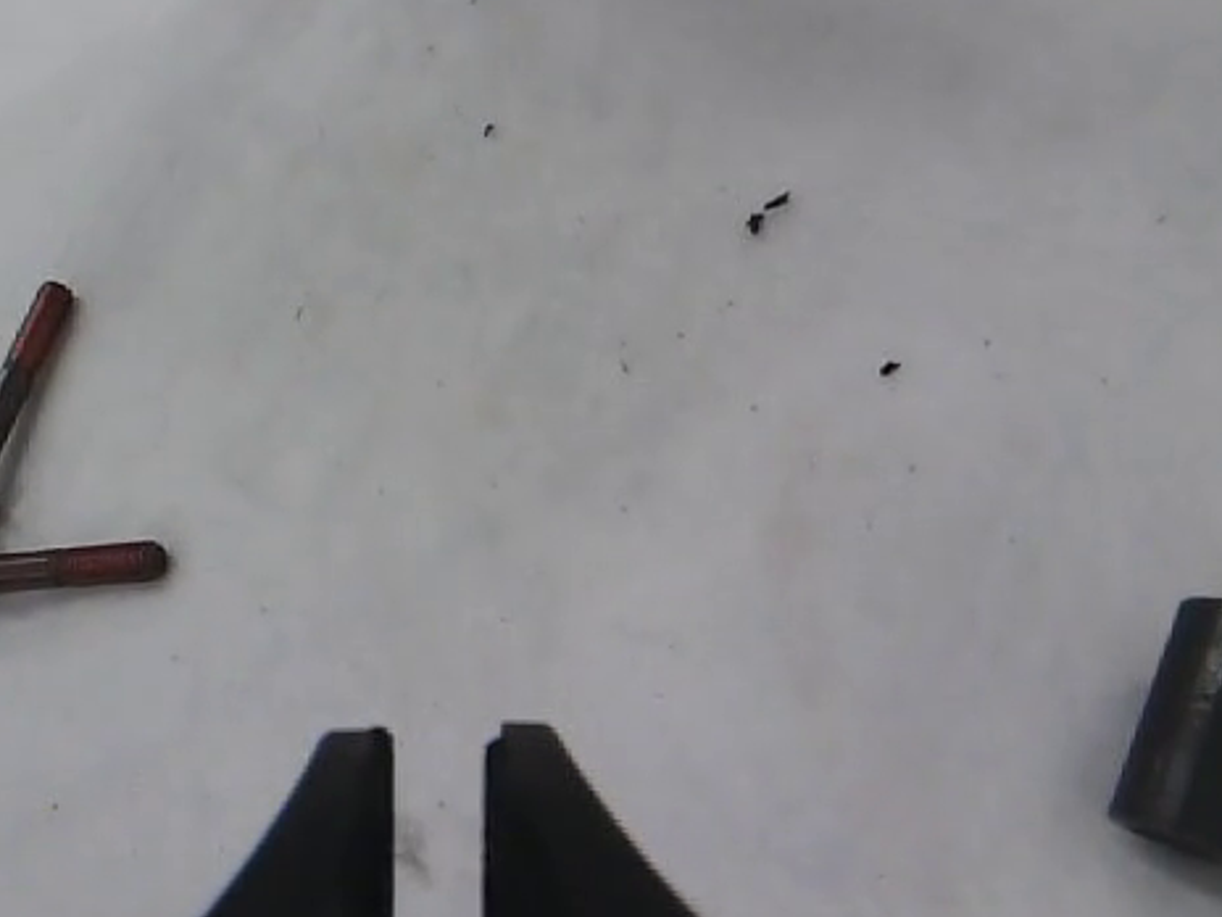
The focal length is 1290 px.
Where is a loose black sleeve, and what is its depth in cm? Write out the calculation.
Pixel: (1186, 728)
Endpoints: (1183, 602), (1183, 855)
Apparent size = 855 - 602 = 253 px
Physical size ≈ 3.5 cm
Distance from the camera = focal length × physical size / apparent size = 1290 × 3.5 / 253 = 17.8 cm
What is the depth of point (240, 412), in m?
0.314
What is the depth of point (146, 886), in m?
0.275
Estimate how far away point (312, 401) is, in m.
0.303
